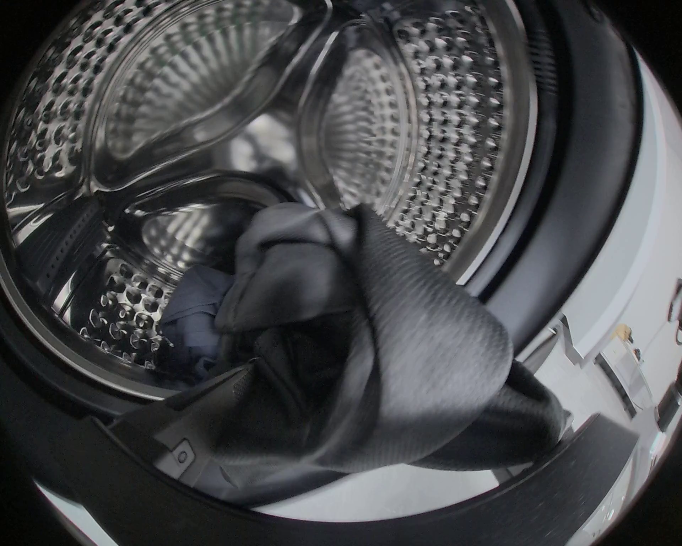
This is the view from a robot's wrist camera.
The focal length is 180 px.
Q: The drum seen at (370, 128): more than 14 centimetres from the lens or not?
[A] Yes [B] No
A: A
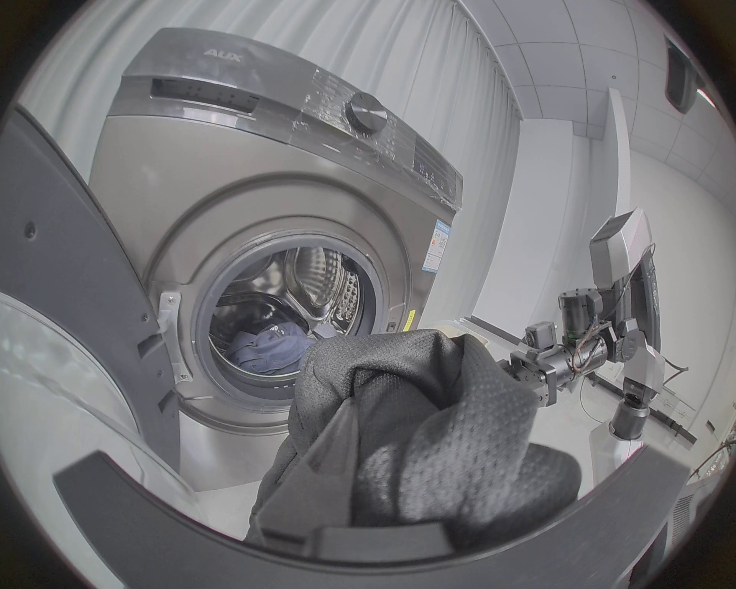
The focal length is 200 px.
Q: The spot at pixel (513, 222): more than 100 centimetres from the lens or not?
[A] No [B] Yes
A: B
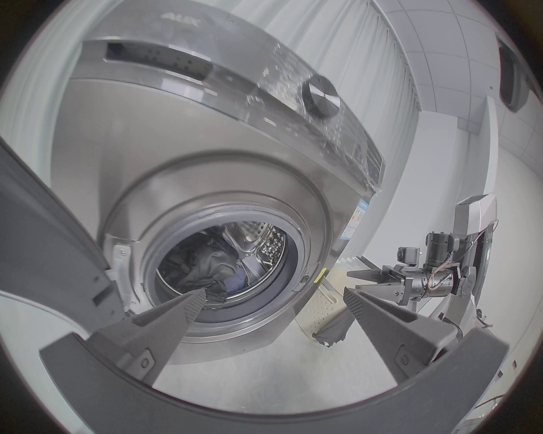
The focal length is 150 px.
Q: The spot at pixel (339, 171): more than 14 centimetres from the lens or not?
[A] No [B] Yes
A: B
